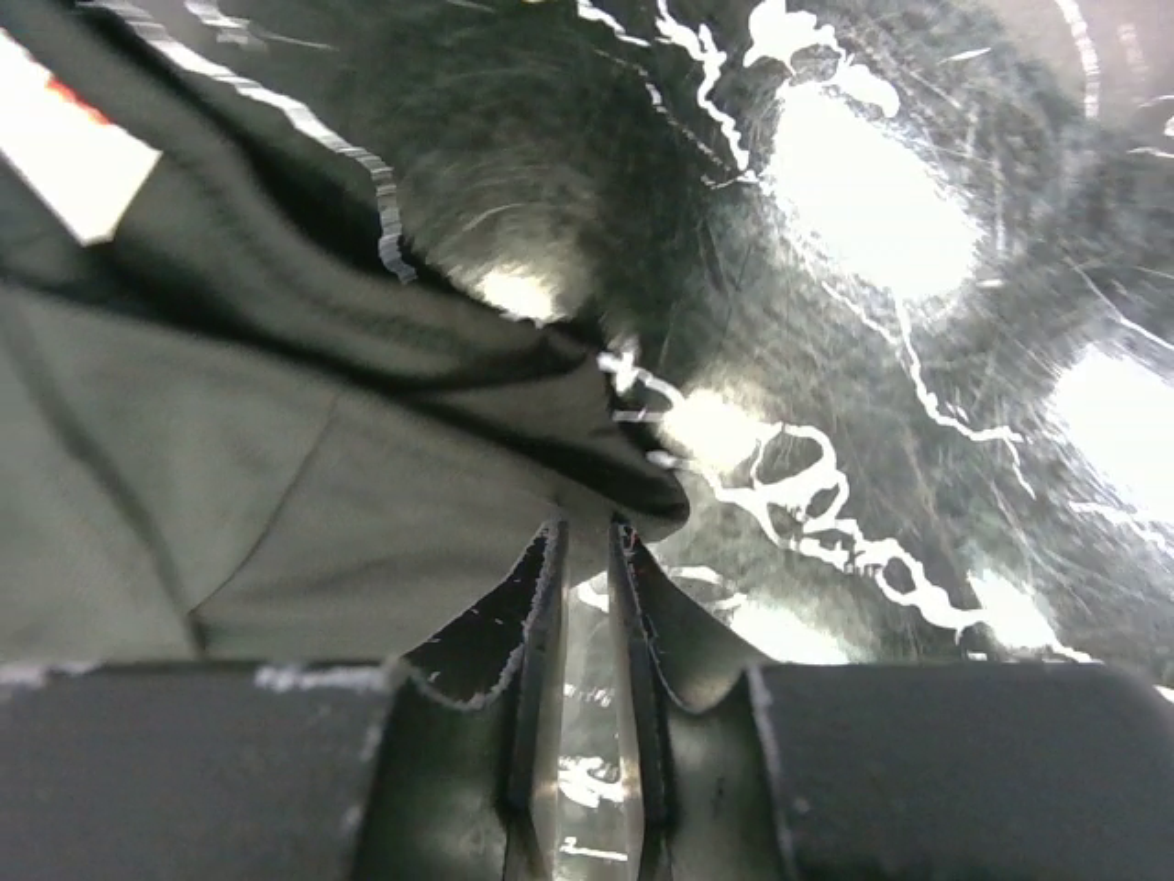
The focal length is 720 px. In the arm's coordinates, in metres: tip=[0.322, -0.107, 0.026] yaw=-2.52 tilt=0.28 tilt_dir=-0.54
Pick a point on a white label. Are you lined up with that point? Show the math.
White label: at (83, 164)
Spot straight below the gripper: (593, 501)
Error right in the picture ≈ -0.091 m
Error up in the picture ≈ 0.071 m
Picture right, in the arm's axes = (cos(yaw), sin(yaw)) = (cos(-2.52), sin(-2.52)) = (-0.813, -0.582)
Picture up, in the arm's axes = (-sin(yaw), cos(yaw)) = (0.582, -0.813)
Move = error right × picture right + error up × picture up = -0.091 × (-0.813, -0.582) + 0.071 × (0.582, -0.813) = (0.115, -0.005) m
Goal = tip + move = (0.322, -0.107) + (0.115, -0.005) = (0.437, -0.112) m
Distance to move = √(0.115² + (-0.005)²) = 0.115 m
Lined up (within 0.02 m)? 0.115 ≥ 0.02, so no
